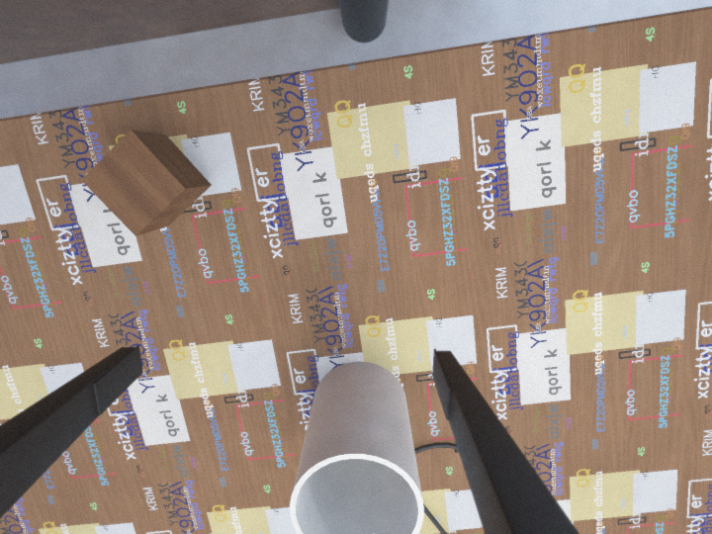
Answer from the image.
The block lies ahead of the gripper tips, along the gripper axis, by 11.8 centimeters.
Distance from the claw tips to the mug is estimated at 11.2 centimeters.
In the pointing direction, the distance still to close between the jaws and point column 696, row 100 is 15.8 centimeters.
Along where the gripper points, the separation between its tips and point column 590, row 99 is 15.9 centimeters.
